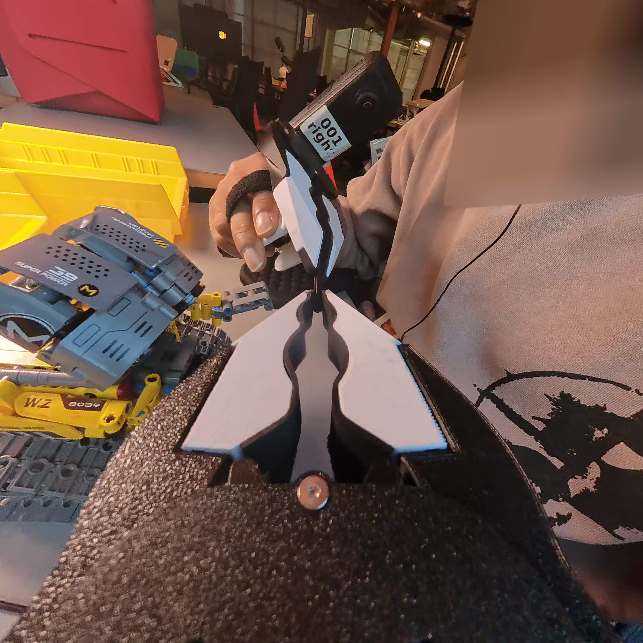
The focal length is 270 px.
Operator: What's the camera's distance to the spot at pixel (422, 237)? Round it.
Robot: 28 cm
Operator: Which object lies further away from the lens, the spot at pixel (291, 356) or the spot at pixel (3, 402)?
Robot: the spot at pixel (3, 402)
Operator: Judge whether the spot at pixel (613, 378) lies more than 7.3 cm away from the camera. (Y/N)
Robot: Y
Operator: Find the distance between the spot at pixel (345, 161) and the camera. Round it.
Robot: 356 cm
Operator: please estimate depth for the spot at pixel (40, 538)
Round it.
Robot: 17 cm
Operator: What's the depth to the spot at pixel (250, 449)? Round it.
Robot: 6 cm
